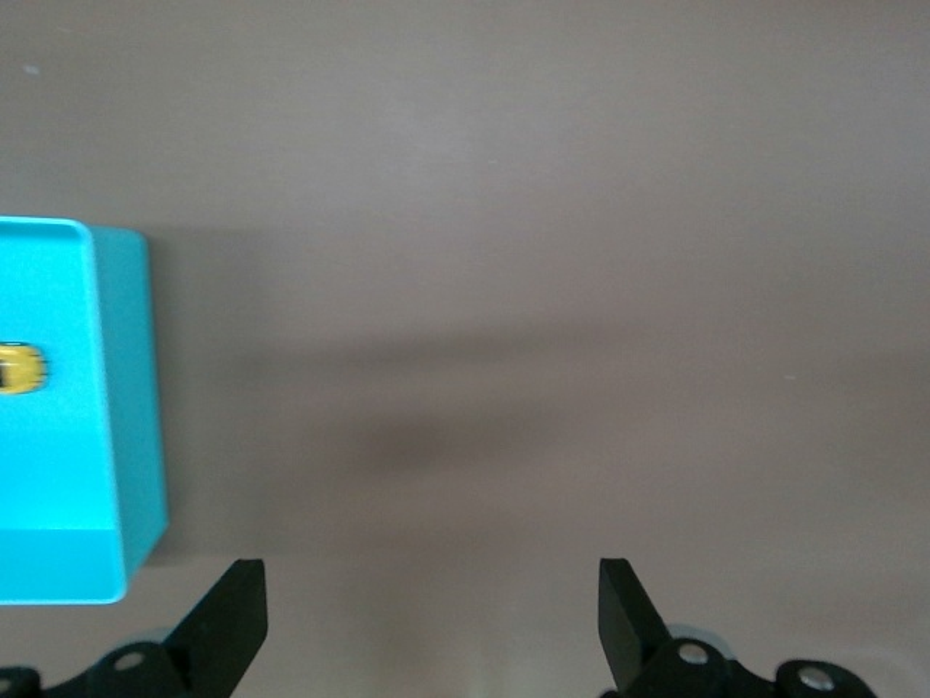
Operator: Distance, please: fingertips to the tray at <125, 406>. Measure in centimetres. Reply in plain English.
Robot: Measured from the fingertips, the tray at <125, 406> is 41.6 cm away.
